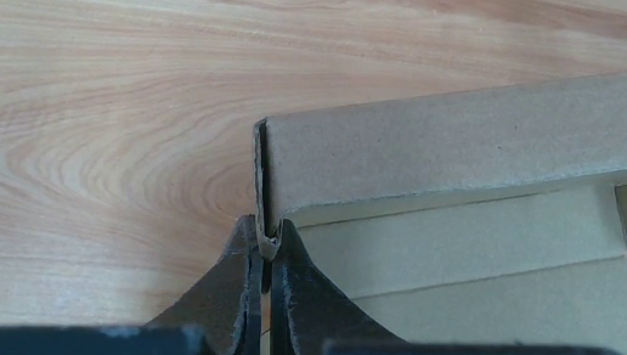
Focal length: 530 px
> Which is at less depth: the spot at (571,213) or the spot at (540,88)?
The spot at (540,88)
> How far back from the lens is the spot at (436,327)?
Roughly 18.4 centimeters
> Tell me: the spot at (332,50) or the spot at (237,302), which is nearer the camera?
The spot at (237,302)
> Find the real distance, not the image one, between the spot at (540,88) and the spot at (242,192).
Roughly 11.7 centimeters
> What depth does the camera see the spot at (242,192) at?
Roughly 19.9 centimeters
> Estimate, in the real 3D scene, the distance from the spot at (142,41) to the spot at (436,327).
Roughly 15.1 centimeters
> I want to know how far the spot at (142,41) is from the camera.
Roughly 20.0 centimeters
> Judging from the image, how far is the spot at (237,302) from the spot at (571,213)?
Roughly 15.1 centimeters
